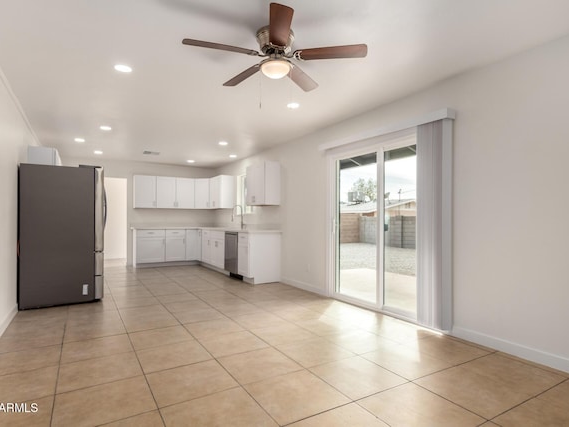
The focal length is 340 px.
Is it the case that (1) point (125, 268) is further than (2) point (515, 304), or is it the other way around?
(1) point (125, 268)

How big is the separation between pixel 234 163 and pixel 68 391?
6.61 metres

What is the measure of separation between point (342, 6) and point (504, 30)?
1276 mm

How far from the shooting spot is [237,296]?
5091 millimetres

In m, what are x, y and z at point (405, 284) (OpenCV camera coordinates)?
(1.42, 0.83, 4.01)

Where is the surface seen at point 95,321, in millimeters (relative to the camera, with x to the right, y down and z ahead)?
(-2110, 1206, 3836)

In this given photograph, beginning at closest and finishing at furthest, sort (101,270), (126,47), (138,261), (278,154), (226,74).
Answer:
(126,47)
(226,74)
(101,270)
(278,154)
(138,261)

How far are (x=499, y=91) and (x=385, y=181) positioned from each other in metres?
1.56

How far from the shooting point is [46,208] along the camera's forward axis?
14.4 feet

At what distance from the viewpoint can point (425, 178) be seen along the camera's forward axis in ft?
11.8

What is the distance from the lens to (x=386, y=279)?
4213 mm

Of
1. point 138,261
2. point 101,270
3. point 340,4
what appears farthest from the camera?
point 138,261

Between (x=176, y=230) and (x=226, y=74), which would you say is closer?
(x=226, y=74)

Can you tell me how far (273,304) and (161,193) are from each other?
513 centimetres

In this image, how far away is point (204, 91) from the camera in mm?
3823

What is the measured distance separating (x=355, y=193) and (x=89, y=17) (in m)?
3.50

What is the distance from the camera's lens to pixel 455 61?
3045 mm

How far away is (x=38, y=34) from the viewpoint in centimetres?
267

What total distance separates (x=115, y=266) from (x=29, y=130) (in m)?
3.93

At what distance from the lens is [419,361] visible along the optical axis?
9.09 ft

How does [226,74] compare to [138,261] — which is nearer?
[226,74]

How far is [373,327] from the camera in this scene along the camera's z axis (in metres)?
3.64

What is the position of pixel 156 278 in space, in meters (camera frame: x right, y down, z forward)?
(-2.47, 1.25, 6.61)
